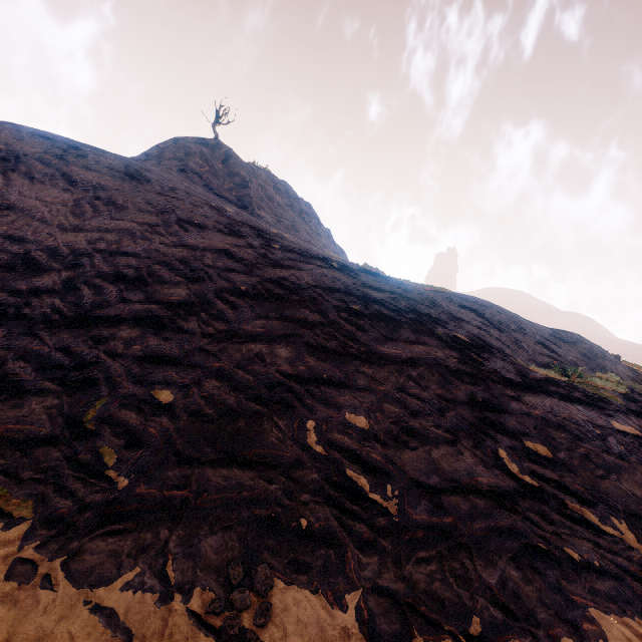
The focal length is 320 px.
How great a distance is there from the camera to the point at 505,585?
3109 mm

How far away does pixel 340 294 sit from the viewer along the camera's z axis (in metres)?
9.15

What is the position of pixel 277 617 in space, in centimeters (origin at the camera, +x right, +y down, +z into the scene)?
(-35, 238, 257)

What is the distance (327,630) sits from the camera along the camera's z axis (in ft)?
8.41

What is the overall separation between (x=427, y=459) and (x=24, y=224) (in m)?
12.2

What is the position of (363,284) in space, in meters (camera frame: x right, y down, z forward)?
(1.37, -1.18, 10.30)

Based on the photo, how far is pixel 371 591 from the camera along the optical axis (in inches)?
113

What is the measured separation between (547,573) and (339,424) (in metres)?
2.79

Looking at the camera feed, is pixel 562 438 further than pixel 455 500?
Yes

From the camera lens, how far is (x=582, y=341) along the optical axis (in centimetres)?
1427

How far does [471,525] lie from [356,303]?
232 inches

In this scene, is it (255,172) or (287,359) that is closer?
(287,359)

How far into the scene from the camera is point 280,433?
180 inches

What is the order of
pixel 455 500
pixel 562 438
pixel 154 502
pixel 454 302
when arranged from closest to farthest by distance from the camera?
1. pixel 154 502
2. pixel 455 500
3. pixel 562 438
4. pixel 454 302

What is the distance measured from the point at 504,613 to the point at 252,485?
2.68m

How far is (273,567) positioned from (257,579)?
218 mm

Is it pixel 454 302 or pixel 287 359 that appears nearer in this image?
pixel 287 359

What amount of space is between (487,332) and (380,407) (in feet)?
21.9

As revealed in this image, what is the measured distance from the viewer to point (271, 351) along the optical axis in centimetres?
635

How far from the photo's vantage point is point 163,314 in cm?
689

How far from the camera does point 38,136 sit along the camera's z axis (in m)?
14.4

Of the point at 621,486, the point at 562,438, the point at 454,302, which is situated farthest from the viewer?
the point at 454,302

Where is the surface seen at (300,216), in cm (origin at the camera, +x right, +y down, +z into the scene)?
(-199, -1012, 3100)
